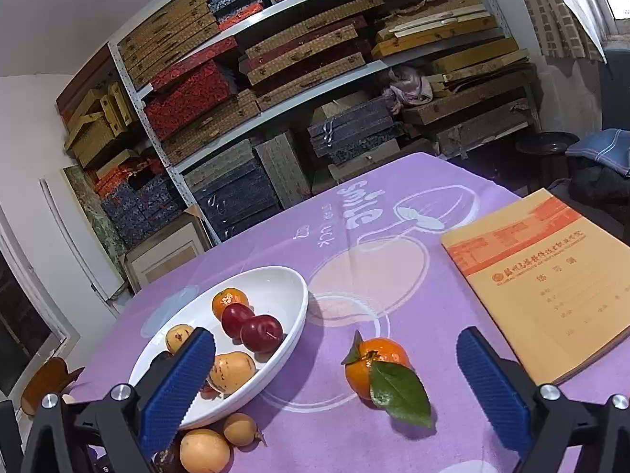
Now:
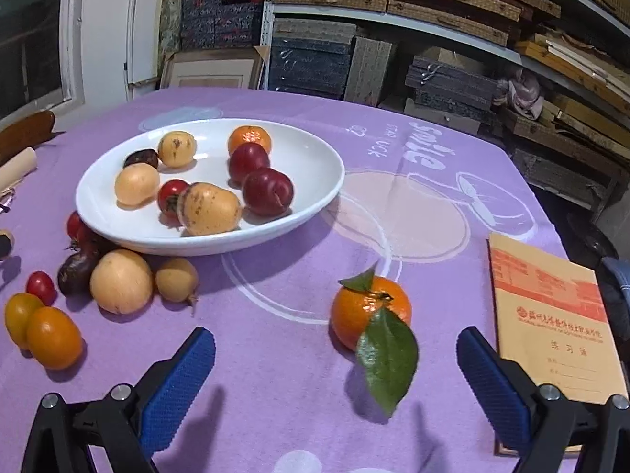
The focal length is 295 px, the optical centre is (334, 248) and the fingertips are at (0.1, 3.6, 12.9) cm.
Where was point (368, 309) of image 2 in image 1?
[366, 369]
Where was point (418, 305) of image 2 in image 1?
[414, 339]
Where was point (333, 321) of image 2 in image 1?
[356, 391]
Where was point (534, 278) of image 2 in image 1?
[495, 242]
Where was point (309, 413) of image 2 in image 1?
[378, 459]
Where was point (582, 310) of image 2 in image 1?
[551, 228]
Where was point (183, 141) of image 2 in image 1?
[182, 333]
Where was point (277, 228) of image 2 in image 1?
[282, 353]
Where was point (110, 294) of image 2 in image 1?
[201, 464]
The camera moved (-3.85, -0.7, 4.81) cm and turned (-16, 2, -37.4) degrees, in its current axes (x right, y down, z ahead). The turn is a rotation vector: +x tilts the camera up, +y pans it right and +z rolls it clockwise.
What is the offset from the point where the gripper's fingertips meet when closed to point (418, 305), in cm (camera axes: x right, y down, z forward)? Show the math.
In image 1: (414, 339)
Lens distortion: small
Corrected for the turn = (414, 339) rotated by (16, -2, 37.4) degrees = (357, 283)
Shift in x = 357 - 418 = -61 px
Pixels from centre = 357 - 334 = 23 px
Depth = (focal length * move right - pixels from centre * move ahead) / shift = (295 * (-3.85) - 23 * 4.81) / (-61) = (-1135.75 - 110.63) / (-61) = -1246.38 / (-61) = 20.4 cm
Right of the camera ≈ 6.1 cm
Down from the camera ≈ 4.1 cm
From the fingertips = (right, down, depth) - fingertips = (6.1, 4.1, 20.4) - (0.1, 3.6, 12.9) = (6.0, 0.5, 7.5) cm
Would the fingertips close on that exact spot? no
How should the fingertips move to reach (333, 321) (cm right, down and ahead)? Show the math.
In image 1: (356, 391)
Lens distortion: too large to triangulate
Estimated depth ≈ 16.2 cm
Right of the camera = (x - centre x) * depth / focal length = (333 - 334) * 16.2 / 295 = -0.1 cm
Down from the camera = (y - centre y) * depth / focal length = (321 - 248) * 16.2 / 295 = 4.0 cm
From the fingertips = (right, down, depth) - fingertips = (-0.1, 4.0, 16.2) - (0.1, 3.6, 12.9) = (-0.2, 0.4, 3.3) cm
Would the fingertips close on that exact spot? no
